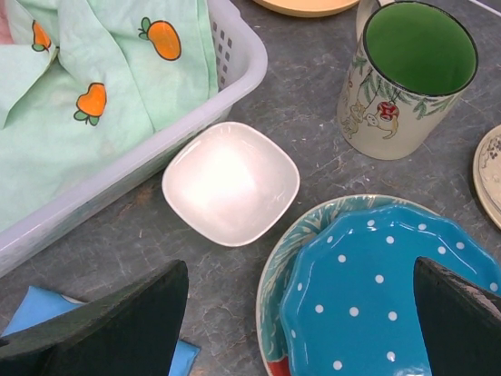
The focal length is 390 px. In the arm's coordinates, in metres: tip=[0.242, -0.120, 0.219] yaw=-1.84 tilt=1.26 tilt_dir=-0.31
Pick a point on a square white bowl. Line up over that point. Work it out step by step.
Square white bowl: pixel (231, 177)
Spot straight below the gripper: (272, 324)
Error right in the picture ≈ -0.041 m
Error up in the picture ≈ 0.130 m
Picture right, in the arm's axes = (cos(yaw), sin(yaw)) = (cos(-1.84), sin(-1.84)) = (-0.266, -0.964)
Picture up, in the arm's axes = (-sin(yaw), cos(yaw)) = (0.964, -0.266)
Move = error right * picture right + error up * picture up = -0.041 * (-0.266, -0.964) + 0.130 * (0.964, -0.266) = (0.136, 0.005) m
Goal = tip + move = (0.242, -0.120) + (0.136, 0.005) = (0.378, -0.115) m
Distance to move = sqrt(0.136^2 + 0.005^2) = 0.136 m
Lined up before the move (within 0.02 m)? 0.136 >= 0.02, so no
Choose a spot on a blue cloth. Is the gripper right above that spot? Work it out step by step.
Blue cloth: pixel (44, 304)
Spot straight below the gripper: (272, 324)
Error right in the picture ≈ -0.182 m
Error up in the picture ≈ 0.014 m
Picture right, in the arm's axes = (cos(yaw), sin(yaw)) = (cos(-1.84), sin(-1.84)) = (-0.266, -0.964)
Picture up, in the arm's axes = (-sin(yaw), cos(yaw)) = (0.964, -0.266)
Move = error right * picture right + error up * picture up = -0.182 * (-0.266, -0.964) + 0.014 * (0.964, -0.266) = (0.062, 0.172) m
Goal = tip + move = (0.242, -0.120) + (0.062, 0.172) = (0.304, 0.052) m
Distance to move = sqrt(0.062^2 + 0.172^2) = 0.183 m
Lined up (within 0.02 m)? 0.183 >= 0.02, so no
